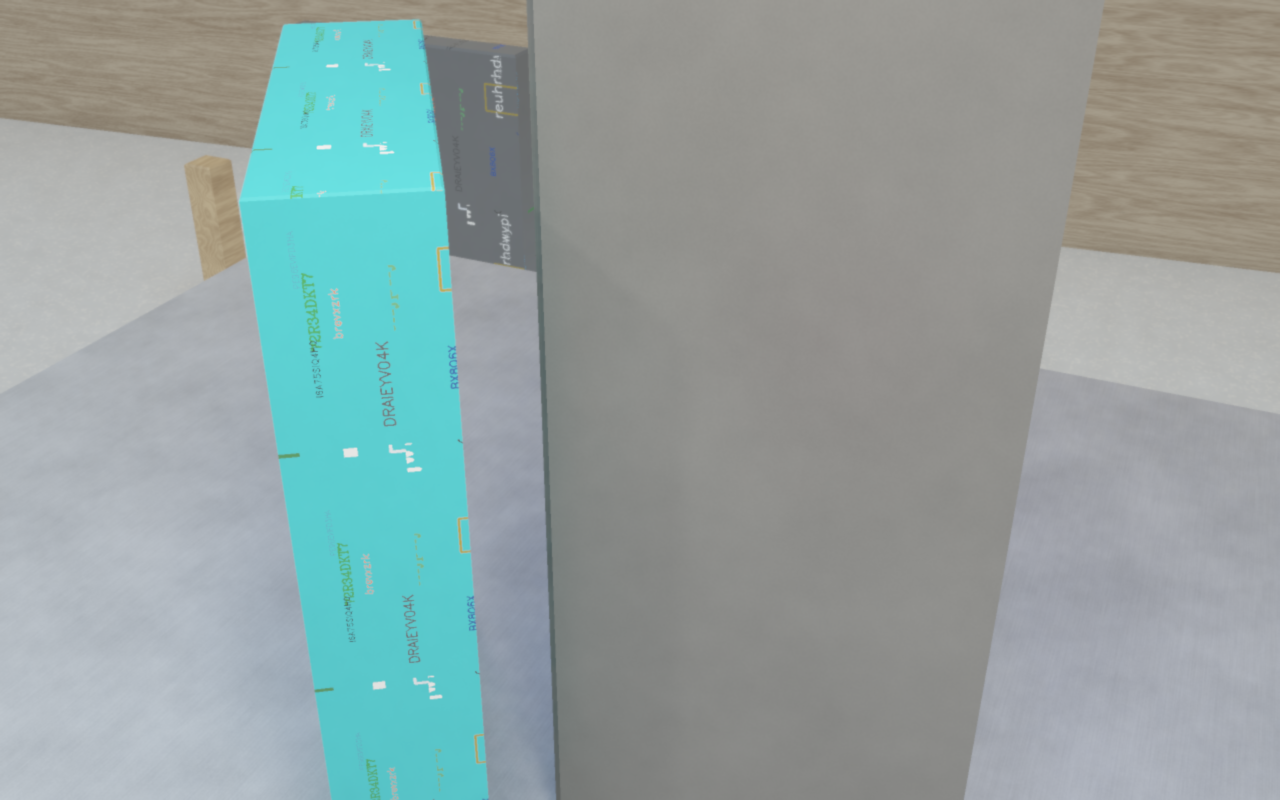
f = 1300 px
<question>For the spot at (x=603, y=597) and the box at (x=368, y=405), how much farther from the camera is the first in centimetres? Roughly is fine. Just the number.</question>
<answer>9</answer>
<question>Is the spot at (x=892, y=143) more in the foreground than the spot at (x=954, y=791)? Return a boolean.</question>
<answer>true</answer>
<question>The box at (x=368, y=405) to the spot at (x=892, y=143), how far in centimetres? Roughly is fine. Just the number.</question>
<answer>17</answer>
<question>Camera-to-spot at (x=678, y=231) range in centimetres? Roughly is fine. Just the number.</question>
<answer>40</answer>
